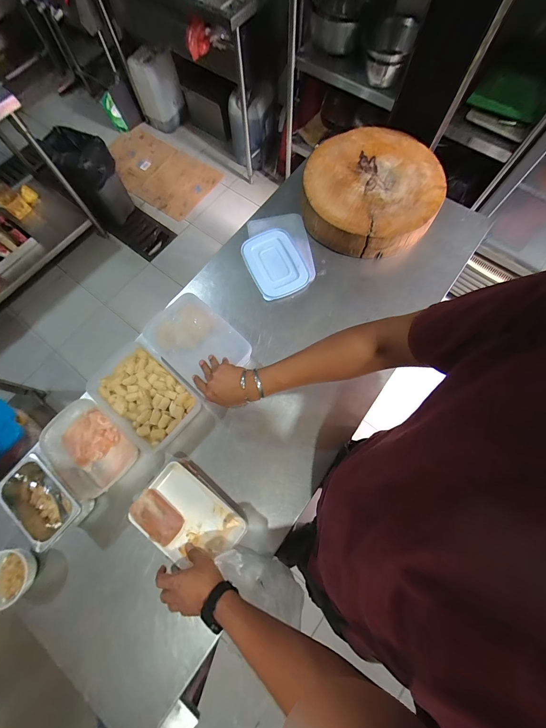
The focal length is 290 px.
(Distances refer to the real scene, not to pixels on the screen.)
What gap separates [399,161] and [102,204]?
64.78 inches

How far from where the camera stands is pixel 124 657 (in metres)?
0.56

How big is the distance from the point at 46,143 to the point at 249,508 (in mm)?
2094

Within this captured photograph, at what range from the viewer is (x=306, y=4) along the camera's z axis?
1.10 m

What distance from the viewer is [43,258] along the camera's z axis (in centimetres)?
168.5

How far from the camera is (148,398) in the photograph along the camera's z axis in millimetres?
676

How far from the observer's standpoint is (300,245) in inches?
31.94

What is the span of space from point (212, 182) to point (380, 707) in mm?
2325

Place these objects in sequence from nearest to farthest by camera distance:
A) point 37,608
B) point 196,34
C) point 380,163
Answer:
point 37,608
point 380,163
point 196,34

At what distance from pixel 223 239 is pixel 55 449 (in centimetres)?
168.0

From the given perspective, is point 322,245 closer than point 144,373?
No

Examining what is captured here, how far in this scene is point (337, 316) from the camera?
77.6 centimetres

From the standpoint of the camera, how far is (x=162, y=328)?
27.17 inches

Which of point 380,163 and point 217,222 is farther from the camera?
point 217,222

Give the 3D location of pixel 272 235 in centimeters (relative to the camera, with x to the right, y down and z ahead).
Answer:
(-0.3, -36.4, 81.5)

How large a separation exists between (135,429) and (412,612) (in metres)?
0.60

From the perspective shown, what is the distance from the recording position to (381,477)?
34.0 centimetres

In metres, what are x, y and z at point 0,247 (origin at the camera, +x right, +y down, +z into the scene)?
(-1.501, -0.639, 1.530)

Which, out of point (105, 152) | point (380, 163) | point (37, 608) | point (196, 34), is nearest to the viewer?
point (37, 608)

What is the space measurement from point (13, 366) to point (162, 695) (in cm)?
169.8

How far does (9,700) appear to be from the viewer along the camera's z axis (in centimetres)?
60.9

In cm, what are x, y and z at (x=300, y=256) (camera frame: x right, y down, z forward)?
(7.5, -30.0, 80.3)

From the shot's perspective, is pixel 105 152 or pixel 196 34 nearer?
pixel 196 34
